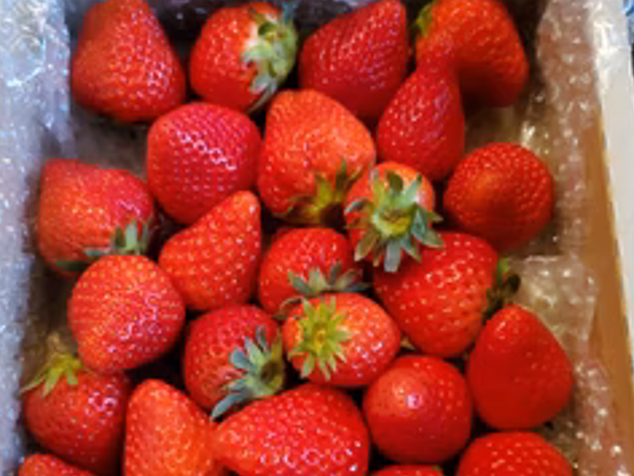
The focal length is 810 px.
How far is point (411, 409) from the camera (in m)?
0.28
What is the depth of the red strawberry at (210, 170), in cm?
27.0
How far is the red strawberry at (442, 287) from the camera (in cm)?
25.7
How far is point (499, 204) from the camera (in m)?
0.30
